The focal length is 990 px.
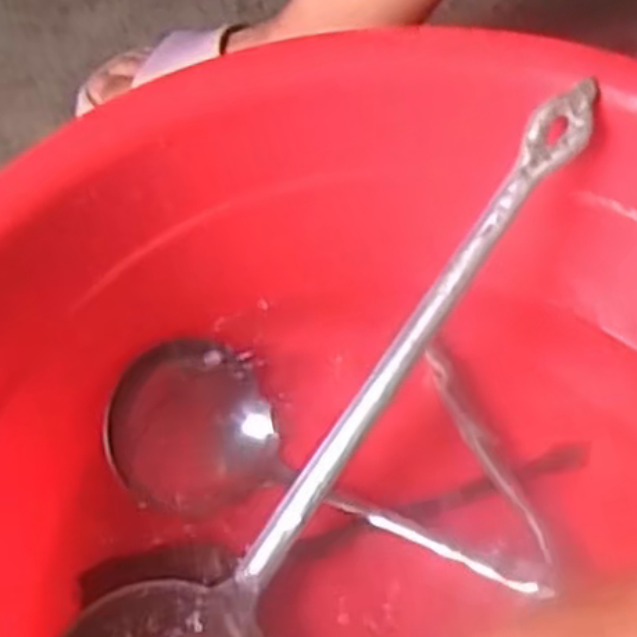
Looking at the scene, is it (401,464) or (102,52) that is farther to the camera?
(102,52)

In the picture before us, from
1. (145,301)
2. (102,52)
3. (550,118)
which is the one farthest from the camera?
(102,52)

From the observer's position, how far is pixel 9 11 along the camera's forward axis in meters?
0.800

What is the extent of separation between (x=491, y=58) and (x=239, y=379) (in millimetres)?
210

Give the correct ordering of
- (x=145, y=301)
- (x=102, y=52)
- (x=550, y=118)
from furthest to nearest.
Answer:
1. (x=102, y=52)
2. (x=145, y=301)
3. (x=550, y=118)

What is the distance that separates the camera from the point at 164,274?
19.80 inches

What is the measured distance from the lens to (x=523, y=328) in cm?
53.8

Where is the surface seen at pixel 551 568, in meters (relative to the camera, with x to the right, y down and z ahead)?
(0.108, 0.116, 0.462)

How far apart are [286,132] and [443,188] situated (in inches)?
3.59

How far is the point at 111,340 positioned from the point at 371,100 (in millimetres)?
174

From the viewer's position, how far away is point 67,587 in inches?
19.28

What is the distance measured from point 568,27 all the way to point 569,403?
37.6cm

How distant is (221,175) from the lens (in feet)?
1.614

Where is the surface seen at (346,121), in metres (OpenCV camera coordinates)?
(0.014, -0.098, 0.488)

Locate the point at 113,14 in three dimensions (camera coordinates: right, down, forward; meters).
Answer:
(-0.161, -0.240, 0.779)

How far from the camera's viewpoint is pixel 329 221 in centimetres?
52.8

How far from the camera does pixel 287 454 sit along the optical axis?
0.513 m

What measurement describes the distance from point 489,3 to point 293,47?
1.179ft

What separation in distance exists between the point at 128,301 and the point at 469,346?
18.0 centimetres

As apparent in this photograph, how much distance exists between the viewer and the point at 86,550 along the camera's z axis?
498 millimetres

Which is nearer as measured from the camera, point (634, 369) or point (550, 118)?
point (550, 118)

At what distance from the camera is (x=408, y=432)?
0.517 metres

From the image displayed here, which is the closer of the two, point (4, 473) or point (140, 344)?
point (4, 473)
